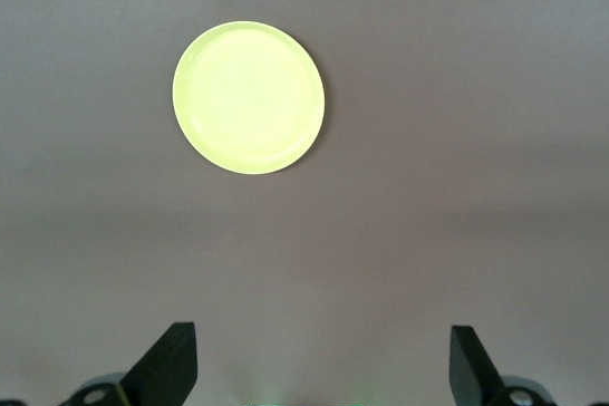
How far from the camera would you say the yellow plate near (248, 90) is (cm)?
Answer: about 53.8 cm
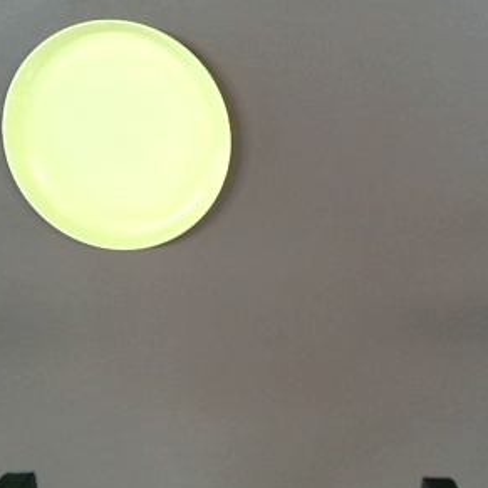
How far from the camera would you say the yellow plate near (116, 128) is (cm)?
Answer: about 53.9 cm
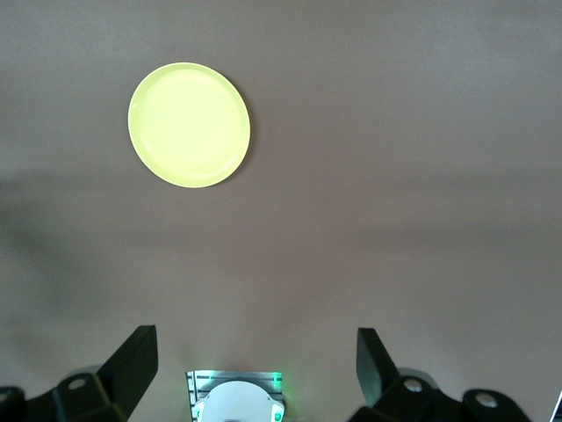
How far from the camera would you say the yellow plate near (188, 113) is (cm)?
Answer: about 52.2 cm
